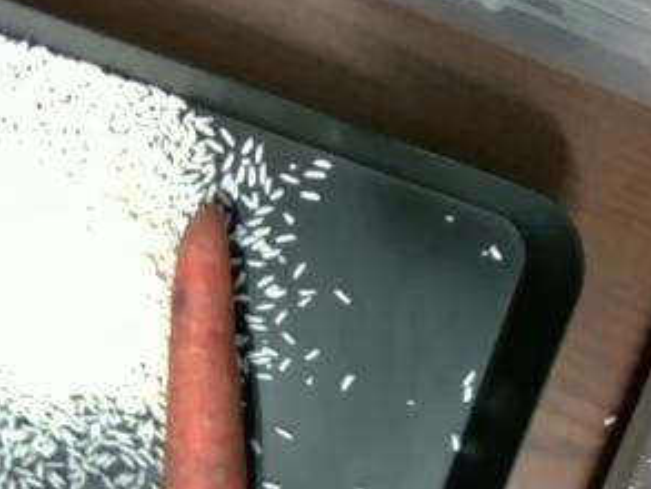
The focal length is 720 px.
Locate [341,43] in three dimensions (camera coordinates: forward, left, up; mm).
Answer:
(249, -6, 67)

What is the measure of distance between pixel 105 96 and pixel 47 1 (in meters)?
0.04

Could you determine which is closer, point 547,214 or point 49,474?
point 547,214

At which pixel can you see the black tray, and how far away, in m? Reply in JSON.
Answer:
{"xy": [414, 330], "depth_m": 0.251}

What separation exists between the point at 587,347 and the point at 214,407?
5.13 inches

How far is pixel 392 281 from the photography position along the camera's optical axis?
0.25 m

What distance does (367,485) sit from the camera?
0.26 meters

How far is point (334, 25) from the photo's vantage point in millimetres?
249

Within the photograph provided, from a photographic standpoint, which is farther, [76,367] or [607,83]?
[76,367]

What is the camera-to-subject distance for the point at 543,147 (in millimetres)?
246

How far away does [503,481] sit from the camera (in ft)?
0.74

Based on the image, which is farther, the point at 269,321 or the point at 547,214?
the point at 269,321

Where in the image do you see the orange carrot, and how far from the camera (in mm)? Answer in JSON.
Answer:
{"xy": [205, 407], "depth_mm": 237}

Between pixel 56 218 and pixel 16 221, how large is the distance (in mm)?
13

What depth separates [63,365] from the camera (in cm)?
26.2

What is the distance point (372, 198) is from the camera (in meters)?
0.25

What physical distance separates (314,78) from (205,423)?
118mm

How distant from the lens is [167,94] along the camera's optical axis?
0.829 ft

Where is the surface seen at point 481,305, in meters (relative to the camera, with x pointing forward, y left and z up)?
(0.249, -0.055, -0.021)
